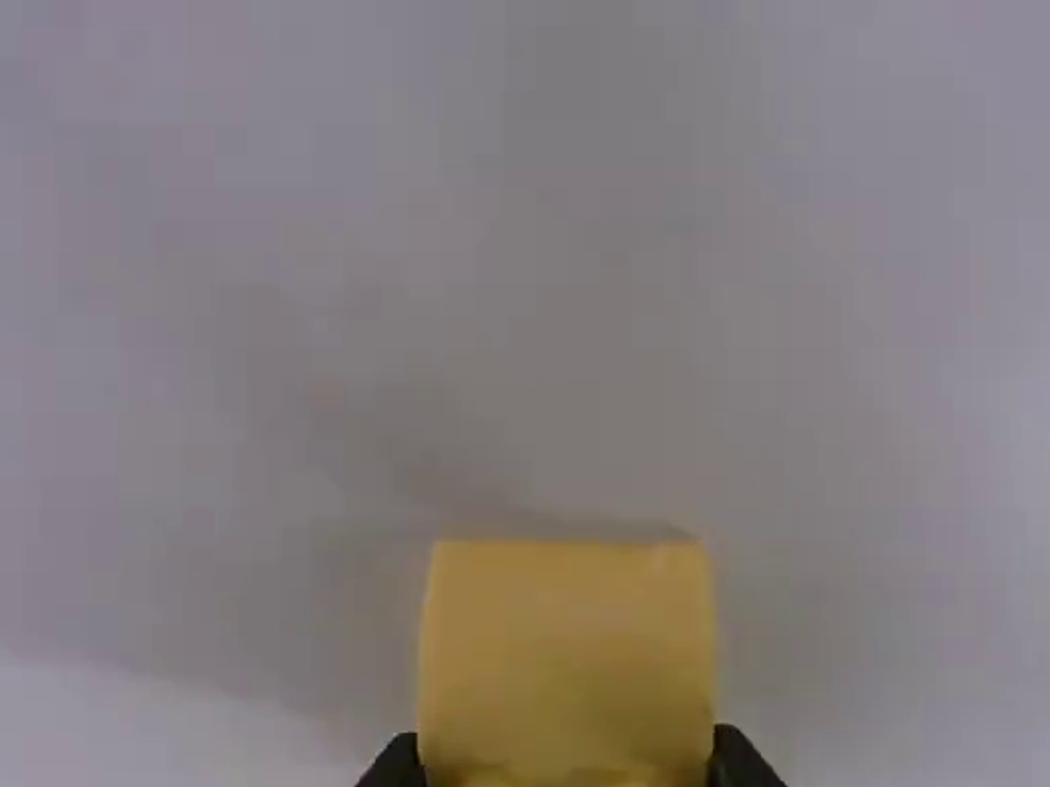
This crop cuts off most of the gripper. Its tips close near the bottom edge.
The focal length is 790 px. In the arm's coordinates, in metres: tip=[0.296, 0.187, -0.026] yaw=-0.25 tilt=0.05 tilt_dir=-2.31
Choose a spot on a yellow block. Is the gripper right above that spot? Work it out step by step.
Yellow block: at (569, 645)
Where the gripper would land: (576, 773)
Offset right in the image: about -0.001 m
Offset up in the image: about 0.023 m
Image right, in the arm's axes = (cos(yaw), sin(yaw)) = (cos(-0.25), sin(-0.25)) = (0.969, -0.247)
Image up, in the arm's axes = (-sin(yaw), cos(yaw)) = (0.247, 0.969)
Move = offset right * image right + offset up * image up = -0.001 * (0.969, -0.247) + 0.023 * (0.247, 0.969) = (0.005, 0.023) m
Target = tip + move = (0.296, 0.187) + (0.005, 0.023) = (0.301, 0.210) m
Length of the move = sqrt(0.005^2 + 0.023^2) = 0.024 m
Lined up (within 0.02 m)? 0.024 >= 0.02, so no
